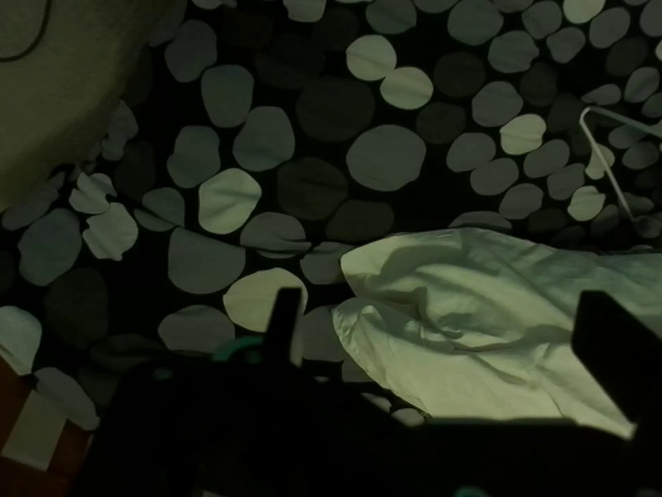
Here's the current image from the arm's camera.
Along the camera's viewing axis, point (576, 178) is 61.4cm out.
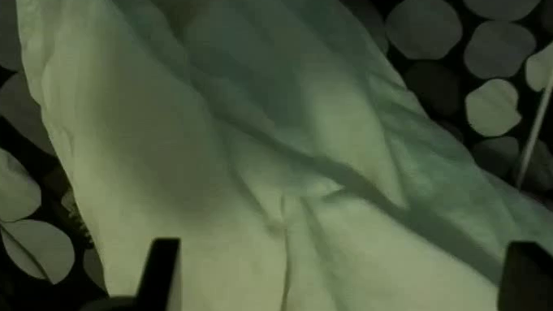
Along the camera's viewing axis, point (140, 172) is 28.1cm out.
